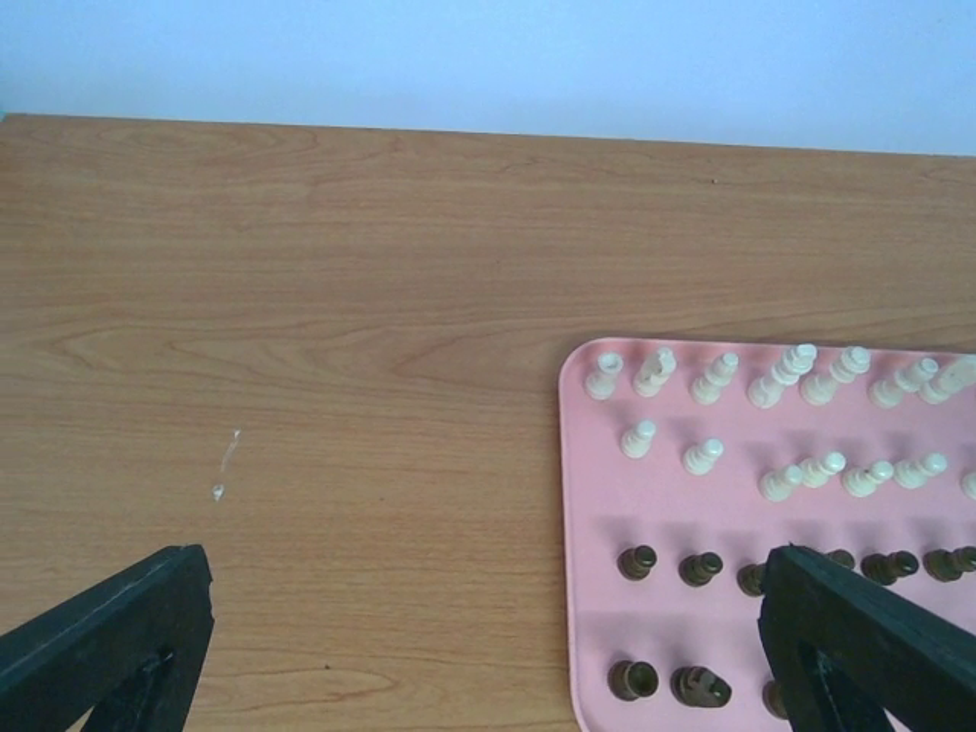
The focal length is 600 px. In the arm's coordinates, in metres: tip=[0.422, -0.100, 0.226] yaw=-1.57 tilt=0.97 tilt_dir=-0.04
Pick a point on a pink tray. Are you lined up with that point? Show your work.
Pink tray: at (621, 502)
Going straight down, the gripper lands at: (461, 671)
Gap right in the picture ≈ 0.083 m
Gap up in the picture ≈ 0.082 m
Picture right, in the arm's axes = (cos(yaw), sin(yaw)) = (cos(-1.57), sin(-1.57)) = (0.001, -1.000)
Picture up, in the arm's axes = (-sin(yaw), cos(yaw)) = (1.000, 0.001)
Move = gap right × picture right + gap up × picture up = 0.083 × (0.001, -1.000) + 0.082 × (1.000, 0.001) = (0.082, -0.083) m
Target = tip + move = (0.422, -0.100) + (0.082, -0.083) = (0.504, -0.183) m
Distance to move = √(0.082² + (-0.083)²) = 0.117 m
Lined up (within 0.02 m)? 0.117 ≥ 0.02, so no
